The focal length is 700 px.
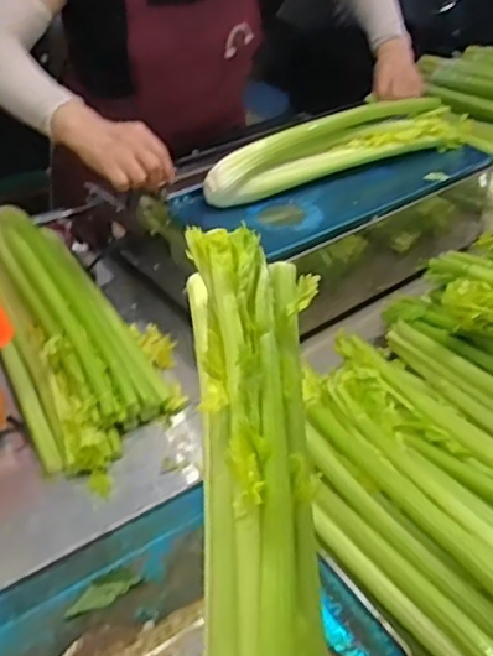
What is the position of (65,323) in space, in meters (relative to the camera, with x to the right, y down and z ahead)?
(-0.226, -0.006, 0.875)

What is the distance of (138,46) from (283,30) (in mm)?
1758

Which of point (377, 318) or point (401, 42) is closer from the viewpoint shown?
point (377, 318)

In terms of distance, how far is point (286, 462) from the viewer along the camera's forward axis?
0.356 meters

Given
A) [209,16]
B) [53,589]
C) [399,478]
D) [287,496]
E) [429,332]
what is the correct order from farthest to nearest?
1. [209,16]
2. [429,332]
3. [399,478]
4. [53,589]
5. [287,496]

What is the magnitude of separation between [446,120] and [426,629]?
0.756 meters

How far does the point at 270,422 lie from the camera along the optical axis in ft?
1.174

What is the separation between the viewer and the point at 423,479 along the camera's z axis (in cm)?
65.8

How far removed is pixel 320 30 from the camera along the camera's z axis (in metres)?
2.245

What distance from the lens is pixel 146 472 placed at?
0.792m

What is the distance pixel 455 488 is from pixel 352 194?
1.463 ft

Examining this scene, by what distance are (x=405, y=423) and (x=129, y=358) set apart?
1.118 ft

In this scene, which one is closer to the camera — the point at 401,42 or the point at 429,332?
the point at 429,332

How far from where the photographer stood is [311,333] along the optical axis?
0.967 metres

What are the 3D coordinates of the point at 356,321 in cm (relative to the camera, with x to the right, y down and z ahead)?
(15.2, -1.0, 96.7)

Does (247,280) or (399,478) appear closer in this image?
(247,280)

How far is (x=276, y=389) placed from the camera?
0.366 m

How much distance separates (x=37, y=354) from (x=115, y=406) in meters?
0.158

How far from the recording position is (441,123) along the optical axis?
1041 mm

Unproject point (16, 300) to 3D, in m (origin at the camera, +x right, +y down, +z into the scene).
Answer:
(-0.317, -0.039, 0.967)

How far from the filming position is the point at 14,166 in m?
1.677

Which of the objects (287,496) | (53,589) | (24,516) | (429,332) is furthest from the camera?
(429,332)

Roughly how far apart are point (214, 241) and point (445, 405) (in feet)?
1.663
